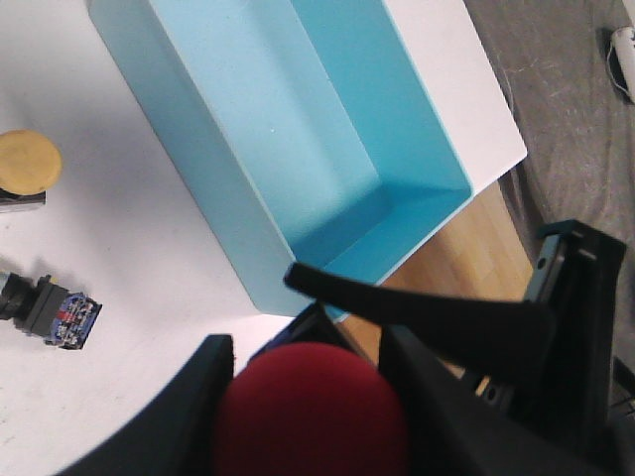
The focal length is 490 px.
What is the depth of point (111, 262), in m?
0.37
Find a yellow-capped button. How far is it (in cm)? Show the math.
Pixel: (30, 158)
Opposite edges: (31, 131), (31, 193)
Apparent size = 193 - 131 = 62 px
Real size ≈ 3.8 cm
Distance = focal length · real size / apparent size = 490 · 3.8 / 62 = 30.0 cm
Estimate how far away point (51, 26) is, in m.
0.37
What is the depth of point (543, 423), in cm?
14.1
